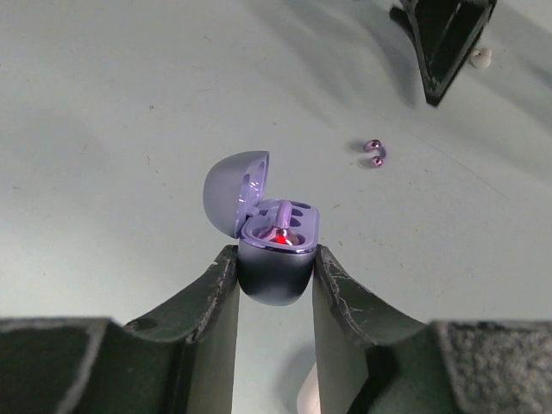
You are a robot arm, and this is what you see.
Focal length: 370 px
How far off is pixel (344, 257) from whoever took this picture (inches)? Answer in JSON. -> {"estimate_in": 13.9}
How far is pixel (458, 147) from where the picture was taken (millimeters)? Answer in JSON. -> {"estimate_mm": 404}
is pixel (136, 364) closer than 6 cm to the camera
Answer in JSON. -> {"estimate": true}
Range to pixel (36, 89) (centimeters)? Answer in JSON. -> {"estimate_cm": 37.3}
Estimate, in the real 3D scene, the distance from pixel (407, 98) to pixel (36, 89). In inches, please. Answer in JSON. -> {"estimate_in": 15.4}
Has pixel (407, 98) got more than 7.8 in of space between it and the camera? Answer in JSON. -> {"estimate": true}
